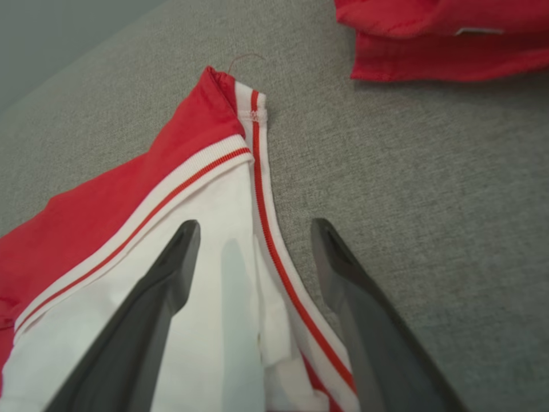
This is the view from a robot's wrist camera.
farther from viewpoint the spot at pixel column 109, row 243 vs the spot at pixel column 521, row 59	the spot at pixel column 109, row 243
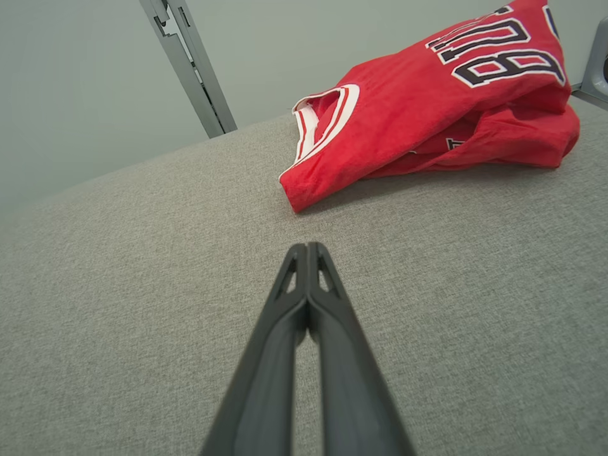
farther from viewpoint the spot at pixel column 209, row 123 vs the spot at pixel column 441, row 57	the spot at pixel column 209, row 123
